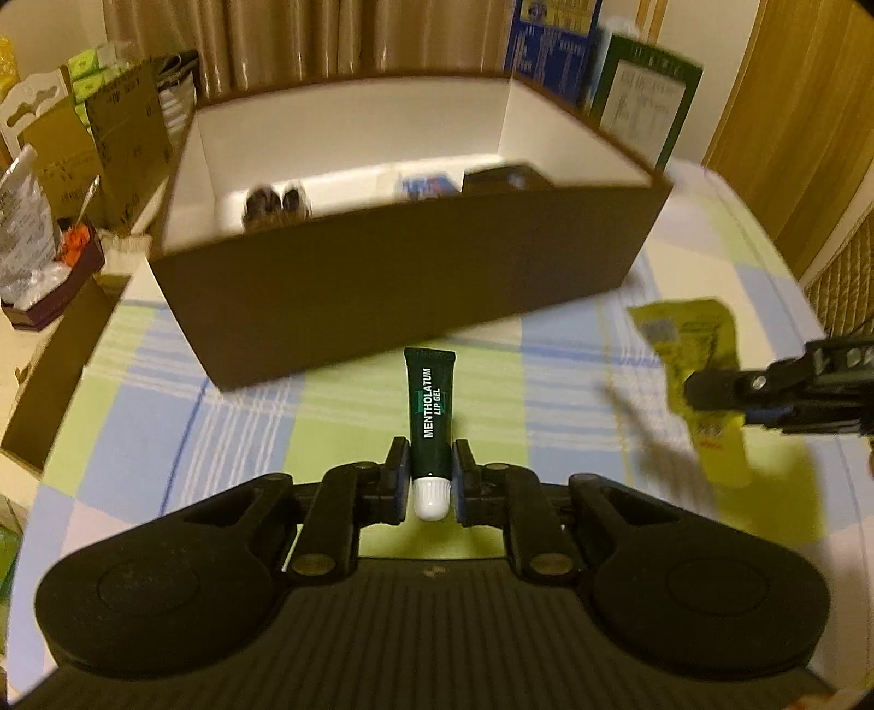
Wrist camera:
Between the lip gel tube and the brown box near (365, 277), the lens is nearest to the lip gel tube.
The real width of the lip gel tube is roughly 14 millimeters.
